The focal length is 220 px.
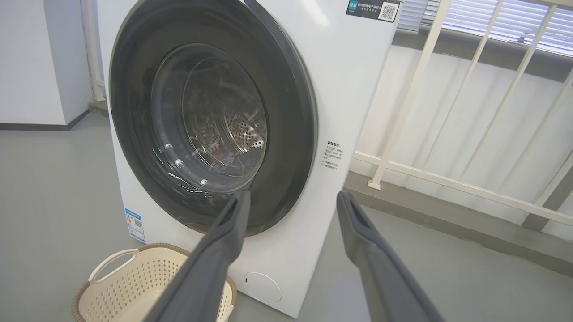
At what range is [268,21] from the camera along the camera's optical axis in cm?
30.3

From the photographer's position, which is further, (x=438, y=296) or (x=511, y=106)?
(x=511, y=106)

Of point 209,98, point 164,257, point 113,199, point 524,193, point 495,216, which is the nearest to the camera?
point 209,98

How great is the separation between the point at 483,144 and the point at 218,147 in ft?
3.633

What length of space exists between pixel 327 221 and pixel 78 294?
491mm

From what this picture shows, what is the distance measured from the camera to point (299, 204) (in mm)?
418

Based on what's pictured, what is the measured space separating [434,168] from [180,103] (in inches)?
44.75

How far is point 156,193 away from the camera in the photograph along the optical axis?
19.85 inches

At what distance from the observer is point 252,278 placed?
0.532 metres

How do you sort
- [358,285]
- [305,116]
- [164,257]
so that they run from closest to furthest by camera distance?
1. [305,116]
2. [164,257]
3. [358,285]

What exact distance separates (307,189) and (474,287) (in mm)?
857

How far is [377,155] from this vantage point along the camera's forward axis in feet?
3.700

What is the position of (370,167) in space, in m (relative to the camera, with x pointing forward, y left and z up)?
(1.160, -0.445, -0.035)

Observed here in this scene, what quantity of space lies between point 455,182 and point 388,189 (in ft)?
0.986

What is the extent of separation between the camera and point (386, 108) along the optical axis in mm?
1048

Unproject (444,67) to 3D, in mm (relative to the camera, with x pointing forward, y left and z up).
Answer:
(932, -685, 404)

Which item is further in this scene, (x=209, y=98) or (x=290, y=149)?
(x=209, y=98)

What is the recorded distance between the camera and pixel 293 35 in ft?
1.079

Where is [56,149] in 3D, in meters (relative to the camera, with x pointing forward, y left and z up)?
(1.044, 1.142, 0.057)

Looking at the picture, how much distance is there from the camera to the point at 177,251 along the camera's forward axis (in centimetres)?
53.4

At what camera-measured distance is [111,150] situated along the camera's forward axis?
1.112 metres

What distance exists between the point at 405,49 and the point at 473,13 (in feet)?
0.912

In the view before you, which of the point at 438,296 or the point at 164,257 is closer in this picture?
the point at 164,257
